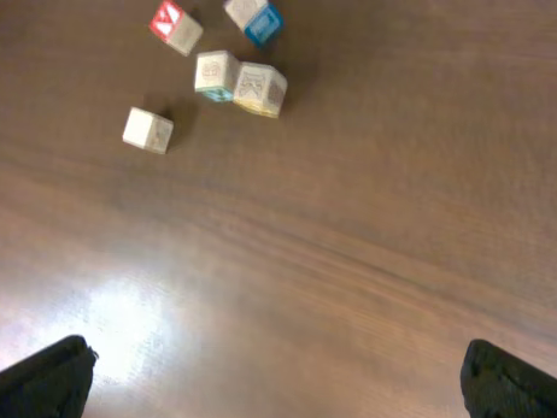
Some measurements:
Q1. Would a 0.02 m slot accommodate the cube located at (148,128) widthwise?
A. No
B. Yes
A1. A

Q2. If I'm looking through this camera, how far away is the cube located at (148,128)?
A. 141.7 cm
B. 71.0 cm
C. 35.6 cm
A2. C

